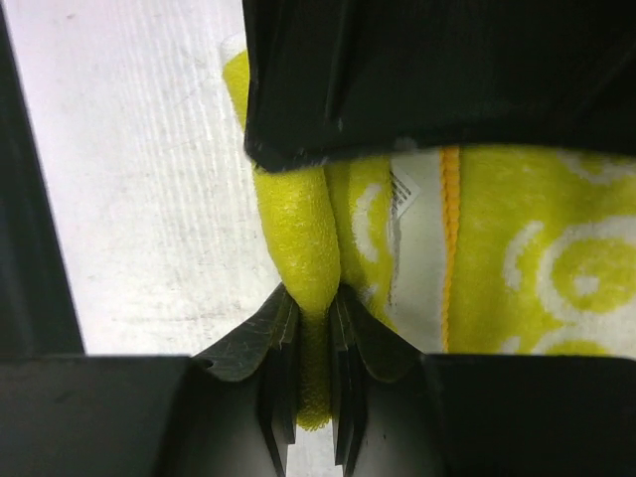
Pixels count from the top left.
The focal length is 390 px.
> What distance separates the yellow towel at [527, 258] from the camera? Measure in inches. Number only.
5.2
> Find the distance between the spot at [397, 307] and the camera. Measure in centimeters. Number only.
14.9
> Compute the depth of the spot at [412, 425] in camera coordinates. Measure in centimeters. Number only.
3.6
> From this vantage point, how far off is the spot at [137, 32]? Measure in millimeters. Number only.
166
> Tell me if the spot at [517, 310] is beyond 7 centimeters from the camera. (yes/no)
Yes.
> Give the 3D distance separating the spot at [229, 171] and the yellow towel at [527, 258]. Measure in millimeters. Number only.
119
